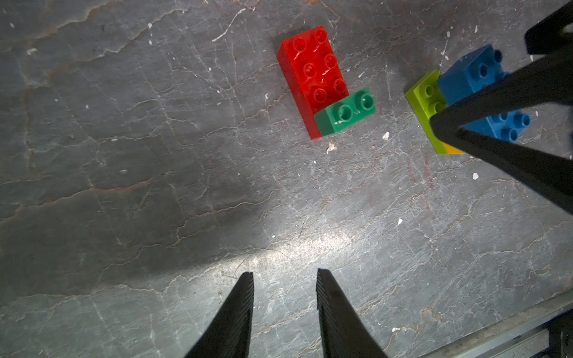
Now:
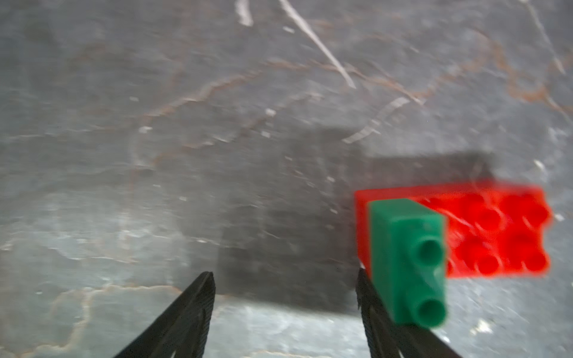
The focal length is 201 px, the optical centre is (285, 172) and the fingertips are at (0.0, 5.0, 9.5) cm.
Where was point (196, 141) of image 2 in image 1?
[88, 55]
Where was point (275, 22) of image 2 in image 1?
out of view
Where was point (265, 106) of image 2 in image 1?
[144, 21]
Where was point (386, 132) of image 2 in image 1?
[238, 31]
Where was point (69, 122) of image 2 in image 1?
out of view
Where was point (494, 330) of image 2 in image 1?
[337, 147]
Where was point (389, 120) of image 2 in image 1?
[238, 23]
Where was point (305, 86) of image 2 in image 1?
[173, 4]
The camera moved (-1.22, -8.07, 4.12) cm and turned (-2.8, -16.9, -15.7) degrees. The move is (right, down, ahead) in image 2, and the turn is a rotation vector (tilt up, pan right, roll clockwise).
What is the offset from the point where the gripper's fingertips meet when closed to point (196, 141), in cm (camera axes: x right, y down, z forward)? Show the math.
Match in image 1: (88, 55)
Lens distortion: small
With the camera's turn undone = (88, 55) rotated by (2.8, 16.9, 15.7) degrees = (207, 30)
Disparity in y = 30 − 141 = -111 px
Pixels from centre = 30 − 172 = -142 px
Depth = (focal length × move down − pixels from centre × move ahead) / disparity = (201 × (-8.07) − (-142) × 4.12) / (-111) = (-1622.07 − (-585.04)) / (-111) = -1037.03 / (-111) = 9.3 cm
Right of the camera = (x − centre x) × depth / focal length = (196 − 285) × 9.3 / 201 = -4.1 cm
Down from the camera = (y − centre y) × depth / focal length = (141 − 172) × 9.3 / 201 = -1.4 cm
Offset = (right, down, depth) − fingertips = (-4.1, -1.4, 9.3) − (0.0, 5.0, 9.5) = (-4.1, -6.4, -0.2) cm
Between the fingers? no
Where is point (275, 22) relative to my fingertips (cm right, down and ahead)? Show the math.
Match in image 1: out of view, so can't triangulate
Estimated depth ≈ 9.1 cm
Right of the camera ≈ -0.4 cm
Down from the camera ≈ -6.4 cm
Offset = (right, down, depth) − fingertips = (-0.4, -6.4, 9.1) − (0.0, 5.0, 9.5) = (-0.4, -11.4, -0.4) cm
Between the fingers? no
